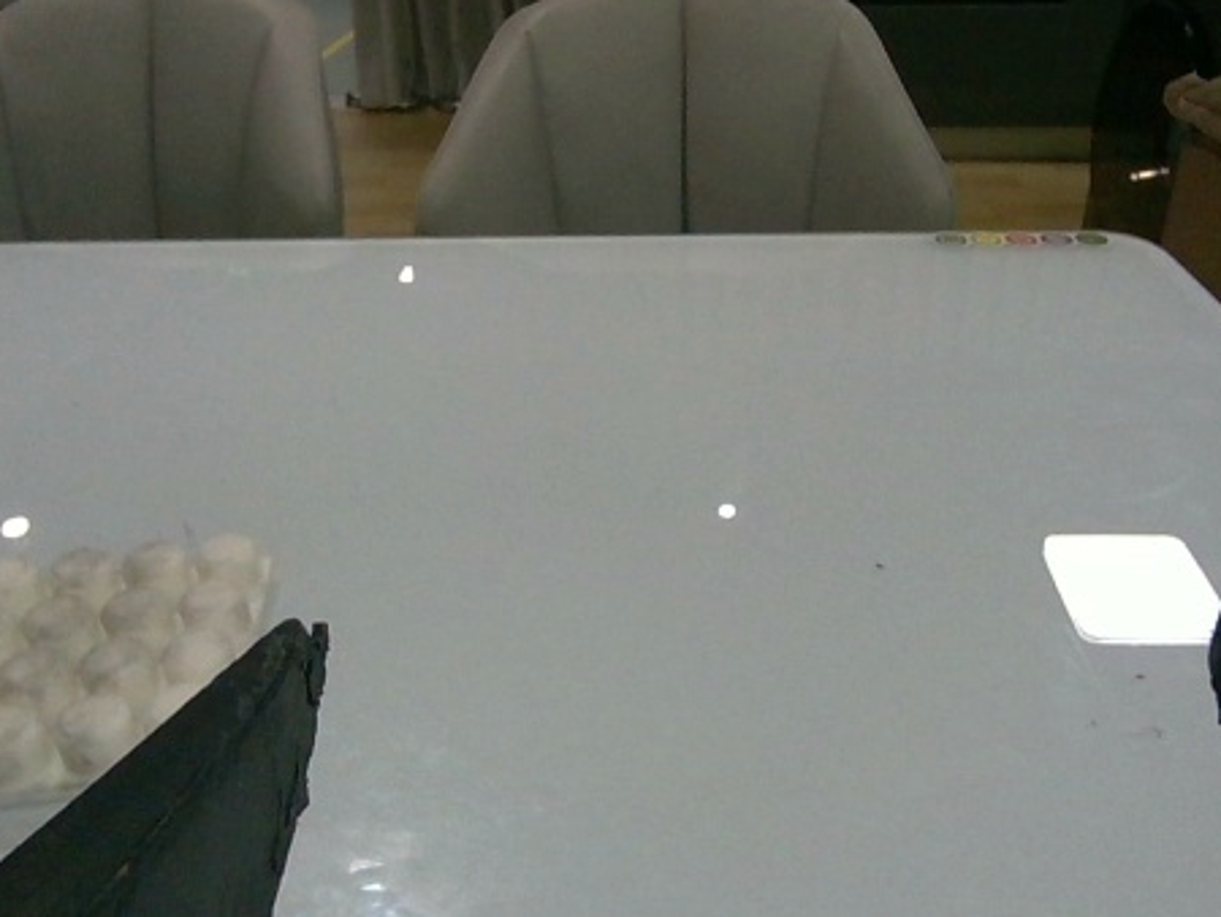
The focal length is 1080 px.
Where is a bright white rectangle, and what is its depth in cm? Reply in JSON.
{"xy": [1130, 587], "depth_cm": 50.8}
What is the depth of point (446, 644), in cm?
47.6
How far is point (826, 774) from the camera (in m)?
0.41
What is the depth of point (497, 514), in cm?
56.4
